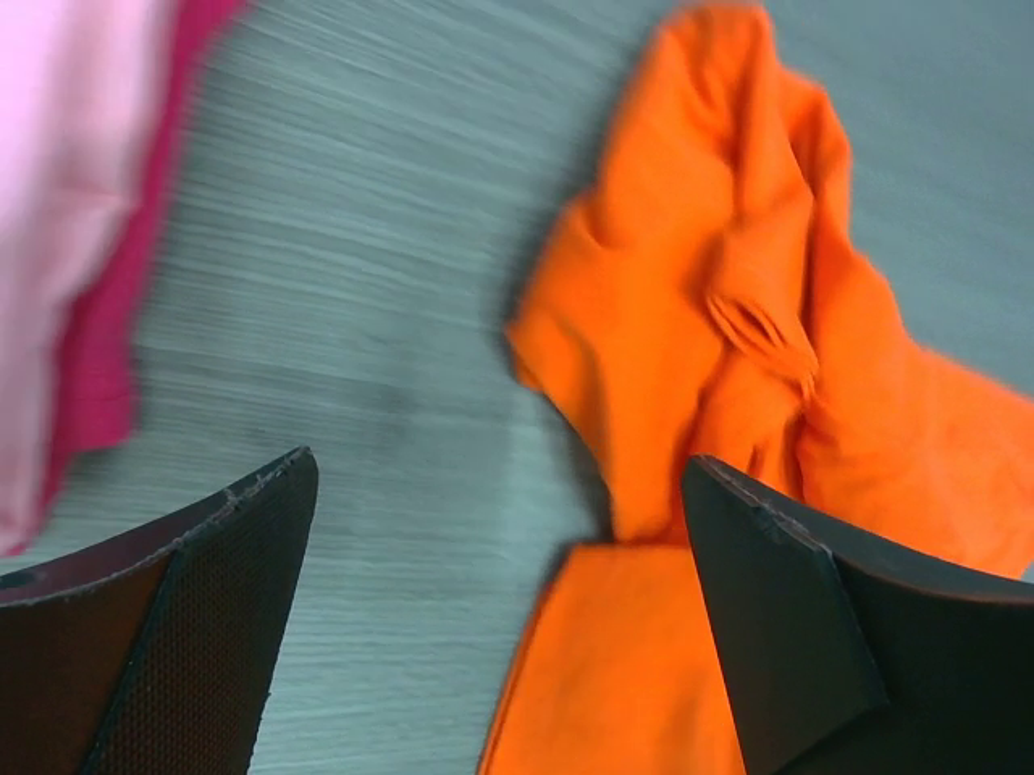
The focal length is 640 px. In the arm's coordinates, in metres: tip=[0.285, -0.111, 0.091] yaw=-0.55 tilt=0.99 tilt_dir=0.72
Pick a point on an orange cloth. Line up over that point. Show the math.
Orange cloth: at (705, 314)
Going straight down, the gripper lands at: (413, 452)
Gap right in the picture ≈ 0.096 m
Gap up in the picture ≈ 0.050 m
Picture right, in the arm's axes = (cos(yaw), sin(yaw)) = (cos(-0.55), sin(-0.55)) = (0.853, -0.523)
Picture up, in the arm's axes = (-sin(yaw), cos(yaw)) = (0.523, 0.853)
Move = gap right × picture right + gap up × picture up = 0.096 × (0.853, -0.523) + 0.050 × (0.523, 0.853) = (0.108, -0.008) m
New position = tip + move = (0.285, -0.111) + (0.108, -0.008) = (0.393, -0.119) m
Length of the move = √(0.108² + (-0.008)²) = 0.108 m
Lined up before moving (within 0.02 m)? 0.108 ≥ 0.02, so no
